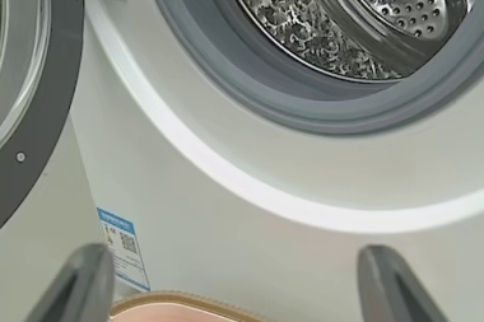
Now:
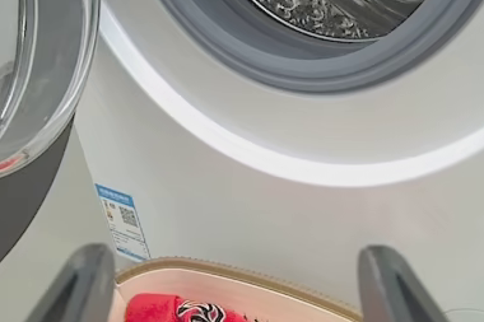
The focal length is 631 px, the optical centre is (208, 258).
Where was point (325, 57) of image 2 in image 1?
[338, 99]
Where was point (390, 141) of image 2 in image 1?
[399, 189]
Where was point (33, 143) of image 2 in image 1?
moved
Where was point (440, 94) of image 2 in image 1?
[453, 145]
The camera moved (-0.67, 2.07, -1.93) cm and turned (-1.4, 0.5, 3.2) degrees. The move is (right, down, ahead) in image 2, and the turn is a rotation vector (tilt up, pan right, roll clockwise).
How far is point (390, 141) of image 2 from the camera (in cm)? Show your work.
Match in image 1: (399, 189)
Lens distortion: small
Without the rotation = (399, 189) rotated by (1.4, -0.5, -3.2) degrees = (389, 163)
Disparity in y = 163 - 141 = 22 px
Pixels from centre = 163 - 258 = -95 px
Depth = (focal length * move down - pixels from centre * move ahead) / disparity = (631 * 2.07 - (-95) * (-1.93)) / 22 = (1306.17 - 183.35) / 22 = 1122.82 / 22 = 51.0 cm
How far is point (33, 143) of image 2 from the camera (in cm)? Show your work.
Match in image 1: it moved, so can't triangulate
Depth by eye ~ 41.8 cm
